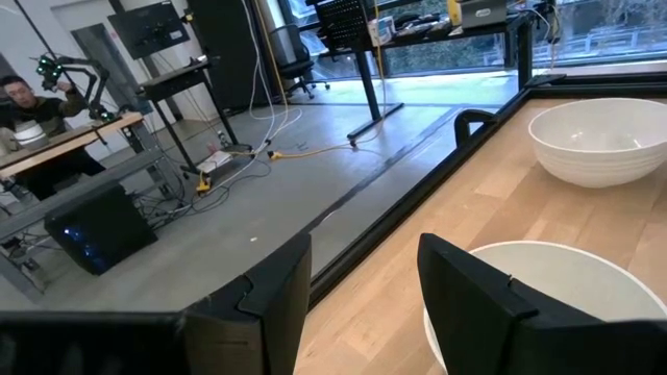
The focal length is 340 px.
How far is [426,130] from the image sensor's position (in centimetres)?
287.1

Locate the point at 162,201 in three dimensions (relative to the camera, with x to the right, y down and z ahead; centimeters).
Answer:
(-166.6, 10.6, 320.2)

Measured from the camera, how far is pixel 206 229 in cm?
258.6

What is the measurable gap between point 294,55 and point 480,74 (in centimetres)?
221.9

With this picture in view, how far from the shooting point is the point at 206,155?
12.351ft

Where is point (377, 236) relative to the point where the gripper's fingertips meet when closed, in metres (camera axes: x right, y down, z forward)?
(0.045, 0.043, 0.340)

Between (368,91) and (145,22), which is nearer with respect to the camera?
(145,22)

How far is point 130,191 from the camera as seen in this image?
3.35 meters

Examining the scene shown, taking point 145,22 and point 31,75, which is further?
point 31,75

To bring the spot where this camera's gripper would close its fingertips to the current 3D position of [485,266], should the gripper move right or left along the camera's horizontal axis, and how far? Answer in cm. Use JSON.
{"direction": "right", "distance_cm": 2.6}

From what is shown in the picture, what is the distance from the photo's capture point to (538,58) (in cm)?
275.5

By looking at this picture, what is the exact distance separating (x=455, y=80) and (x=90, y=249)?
3.75 m

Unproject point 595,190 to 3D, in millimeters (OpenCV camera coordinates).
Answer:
(323, 0, 416)

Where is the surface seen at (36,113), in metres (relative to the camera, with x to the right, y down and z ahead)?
(-1.807, -0.467, 2.010)

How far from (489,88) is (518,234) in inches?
130.16

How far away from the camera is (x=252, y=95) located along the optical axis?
4227 millimetres

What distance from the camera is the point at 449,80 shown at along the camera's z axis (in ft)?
12.44

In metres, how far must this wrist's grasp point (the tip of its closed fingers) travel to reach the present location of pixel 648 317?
0.24

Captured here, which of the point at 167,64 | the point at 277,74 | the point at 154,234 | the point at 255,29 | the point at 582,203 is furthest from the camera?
the point at 277,74

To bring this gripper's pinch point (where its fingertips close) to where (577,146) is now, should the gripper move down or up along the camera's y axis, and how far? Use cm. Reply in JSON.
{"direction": "up", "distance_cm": 8.5}

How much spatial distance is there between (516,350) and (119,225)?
9.777 ft

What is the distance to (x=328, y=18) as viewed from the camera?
8.160 ft

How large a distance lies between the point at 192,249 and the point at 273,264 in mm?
2560

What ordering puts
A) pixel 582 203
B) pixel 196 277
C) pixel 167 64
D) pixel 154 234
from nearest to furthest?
pixel 582 203, pixel 196 277, pixel 154 234, pixel 167 64

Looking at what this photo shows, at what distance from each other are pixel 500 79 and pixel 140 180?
382.6 centimetres

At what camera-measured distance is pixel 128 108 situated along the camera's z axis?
2.19 meters
